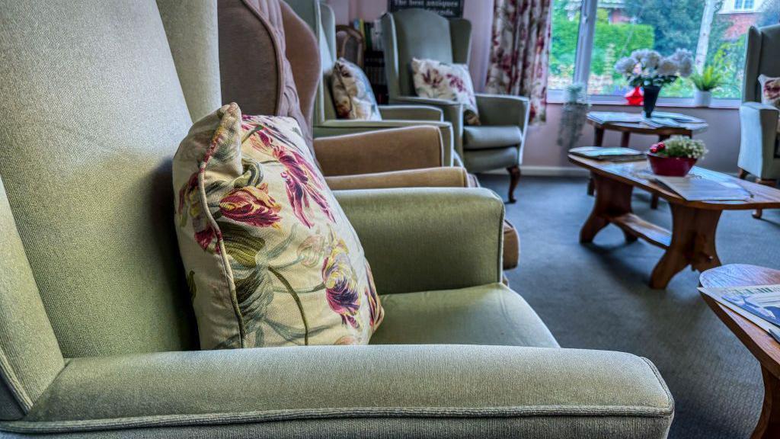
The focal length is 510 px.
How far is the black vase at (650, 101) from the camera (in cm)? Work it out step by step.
Edges: (650, 84), (650, 117)
Actual size: about 19.7 cm
Size in the image = 117 - 84 = 33 px
Distance from the camera = focal length * actual size / size in the image = 510 * 19.7 / 33 = 304.5 cm
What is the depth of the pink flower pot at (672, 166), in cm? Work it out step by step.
Edges: (647, 158), (696, 162)
Actual size: about 19.1 cm
Size in the image = sqrt((696 - 647)^2 + (162 - 158)^2) = 49 px
Distance from the camera = focal length * actual size / size in the image = 510 * 19.1 / 49 = 198.8 cm
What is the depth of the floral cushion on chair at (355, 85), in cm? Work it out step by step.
Edges: (340, 58), (360, 120)
Actual size: about 29.2 cm
Size in the image = sqrt((360 - 340)^2 + (120 - 58)^2) = 65 px
Distance from the camera = focal length * actual size / size in the image = 510 * 29.2 / 65 = 229.1 cm
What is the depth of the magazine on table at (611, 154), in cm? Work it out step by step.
Edges: (568, 152), (645, 155)
Actual size: about 35.6 cm
Size in the image = sqrt((645 - 568)^2 + (155 - 152)^2) = 77 px
Distance from the camera = focal length * actual size / size in the image = 510 * 35.6 / 77 = 235.8 cm
